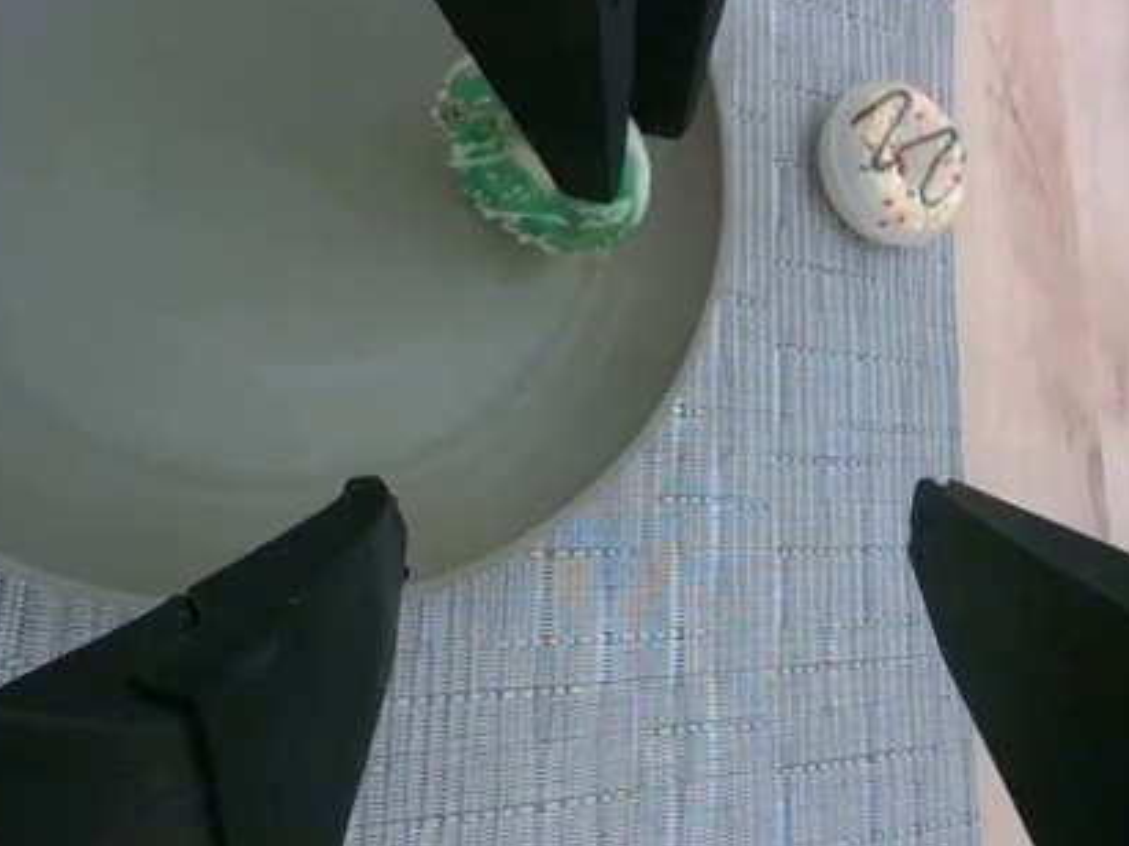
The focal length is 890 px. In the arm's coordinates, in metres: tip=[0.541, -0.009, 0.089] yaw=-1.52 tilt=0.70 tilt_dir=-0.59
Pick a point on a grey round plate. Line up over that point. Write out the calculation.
Grey round plate: at (113, 289)
Going straight down, the gripper lands at: (452, 515)
Offset right in the picture: about -0.065 m
Offset up in the picture: about 0.041 m
Picture right, in the arm's axes = (cos(yaw), sin(yaw)) = (cos(-1.52), sin(-1.52)) = (0.051, -0.999)
Picture up, in the arm's axes = (-sin(yaw), cos(yaw)) = (0.999, 0.051)
Move = offset right * picture right + offset up * picture up = -0.065 * (0.051, -0.999) + 0.041 * (0.999, 0.051) = (0.038, 0.067) m
Target = tip + move = (0.541, -0.009) + (0.038, 0.067) = (0.579, 0.058) m
Length of the move = sqrt(0.038^2 + 0.067^2) = 0.077 m
Lined up before moving (within 0.02 m)? 0.077 >= 0.02, so no
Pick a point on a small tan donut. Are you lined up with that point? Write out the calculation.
Small tan donut: at (888, 138)
Going straight down, the gripper lands at: (452, 515)
Offset right in the picture: about 0.125 m
Offset up in the picture: about 0.106 m
Picture right, in the arm's axes = (cos(yaw), sin(yaw)) = (cos(-1.52), sin(-1.52)) = (0.051, -0.999)
Picture up, in the arm's axes = (-sin(yaw), cos(yaw)) = (0.999, 0.051)
Move = offset right * picture right + offset up * picture up = 0.125 * (0.051, -0.999) + 0.106 * (0.999, 0.051) = (0.112, -0.119) m
Target = tip + move = (0.541, -0.009) + (0.112, -0.119) = (0.653, -0.128) m
Length of the move = sqrt(0.112^2 + (-0.119)^2) = 0.163 m
Lined up (within 0.02 m)? 0.163 >= 0.02, so no
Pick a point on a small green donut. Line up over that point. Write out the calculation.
Small green donut: at (539, 215)
Going straight down, the gripper lands at: (452, 515)
Offset right in the picture: about 0.012 m
Offset up in the picture: about 0.060 m
Picture right, in the arm's axes = (cos(yaw), sin(yaw)) = (cos(-1.52), sin(-1.52)) = (0.051, -0.999)
Picture up, in the arm's axes = (-sin(yaw), cos(yaw)) = (0.999, 0.051)
Move = offset right * picture right + offset up * picture up = 0.012 * (0.051, -0.999) + 0.060 * (0.999, 0.051) = (0.061, -0.009) m
Target = tip + move = (0.541, -0.009) + (0.061, -0.009) = (0.602, -0.018) m
Length of the move = sqrt(0.061^2 + (-0.009)^2) = 0.062 m
Lined up before moving (within 0.02 m)? 0.062 >= 0.02, so no
